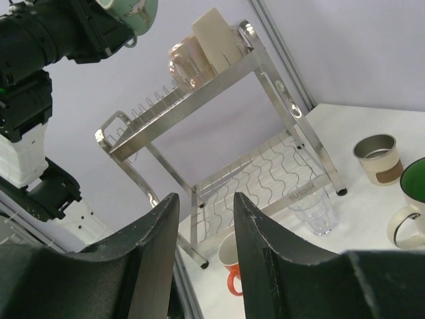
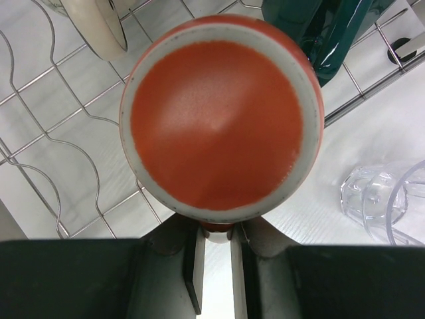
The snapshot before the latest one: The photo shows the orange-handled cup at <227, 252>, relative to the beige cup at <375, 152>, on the left.
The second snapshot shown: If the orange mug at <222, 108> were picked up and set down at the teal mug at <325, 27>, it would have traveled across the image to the right.
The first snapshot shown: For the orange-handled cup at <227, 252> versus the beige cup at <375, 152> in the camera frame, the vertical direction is down.
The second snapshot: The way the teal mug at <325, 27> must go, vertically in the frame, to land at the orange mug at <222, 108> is down.
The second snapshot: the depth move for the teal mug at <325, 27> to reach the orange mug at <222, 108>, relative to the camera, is closer
